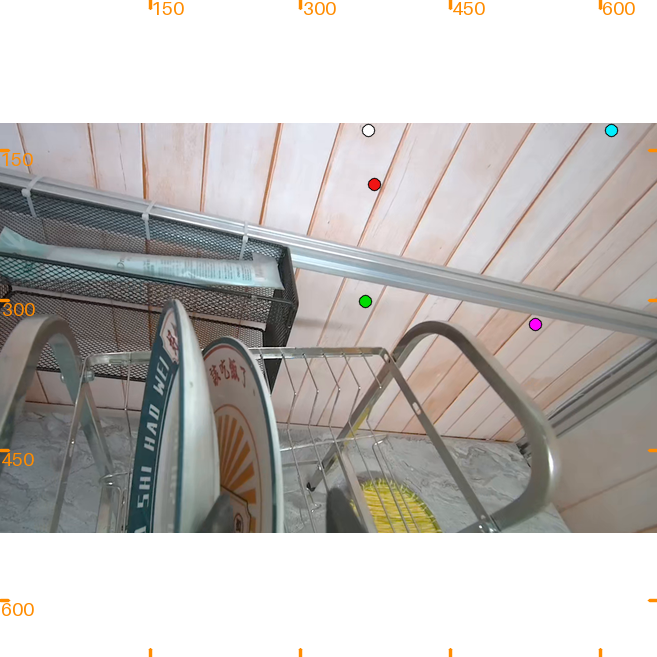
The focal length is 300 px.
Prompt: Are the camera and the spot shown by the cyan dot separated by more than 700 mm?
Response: no

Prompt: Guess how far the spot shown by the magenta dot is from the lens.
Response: about 604 mm

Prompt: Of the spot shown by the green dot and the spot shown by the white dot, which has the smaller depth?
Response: the spot shown by the white dot

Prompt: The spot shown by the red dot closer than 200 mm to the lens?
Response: no

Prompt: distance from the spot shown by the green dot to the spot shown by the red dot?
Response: about 168 mm

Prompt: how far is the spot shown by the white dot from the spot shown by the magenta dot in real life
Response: about 450 mm

